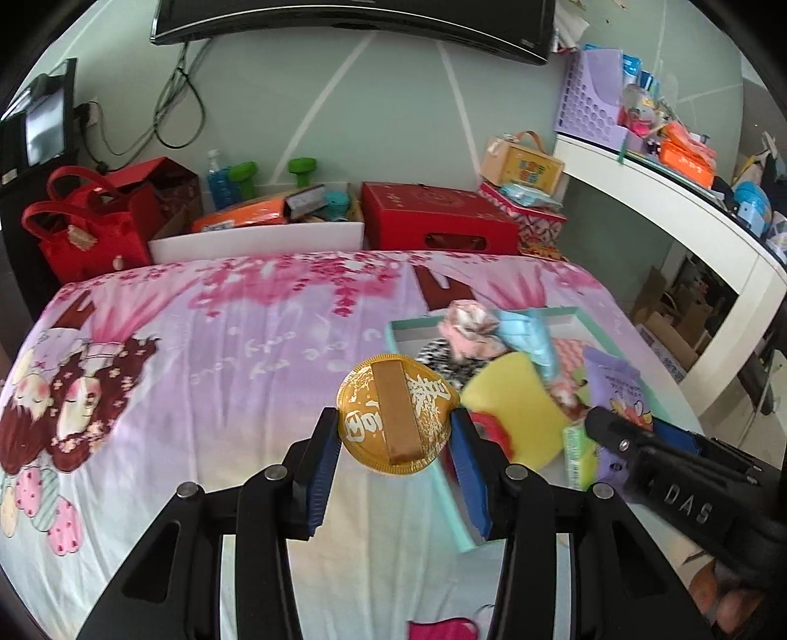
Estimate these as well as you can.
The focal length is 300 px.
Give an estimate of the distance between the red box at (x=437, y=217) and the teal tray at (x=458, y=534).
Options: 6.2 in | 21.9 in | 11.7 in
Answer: 21.9 in
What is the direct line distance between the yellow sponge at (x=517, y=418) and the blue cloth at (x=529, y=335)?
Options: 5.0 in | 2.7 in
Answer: 2.7 in
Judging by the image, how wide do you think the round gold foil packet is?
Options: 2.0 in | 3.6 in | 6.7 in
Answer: 2.0 in
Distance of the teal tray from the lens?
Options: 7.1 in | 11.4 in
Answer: 7.1 in
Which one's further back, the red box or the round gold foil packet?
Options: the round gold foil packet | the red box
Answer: the red box
